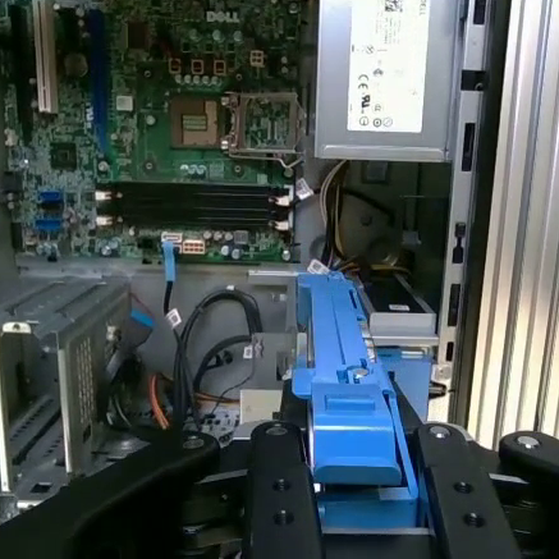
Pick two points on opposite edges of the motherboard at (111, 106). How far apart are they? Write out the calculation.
Physical span ≈ 24.5 cm
Endpoints: (4, 106), (299, 106)
Span in the image = 299 - 4 = 295 px
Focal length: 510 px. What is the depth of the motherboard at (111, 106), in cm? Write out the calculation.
Depth = focal length × physical span / span in the image = 510 × 24.5 / 295 = 42.4 cm
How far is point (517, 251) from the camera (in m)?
0.470
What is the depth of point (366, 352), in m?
0.163
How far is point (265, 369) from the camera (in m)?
0.421
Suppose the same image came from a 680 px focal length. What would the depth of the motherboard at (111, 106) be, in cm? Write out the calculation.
Depth = focal length × physical span / span in the image = 680 × 24.5 / 295 = 56.5 cm
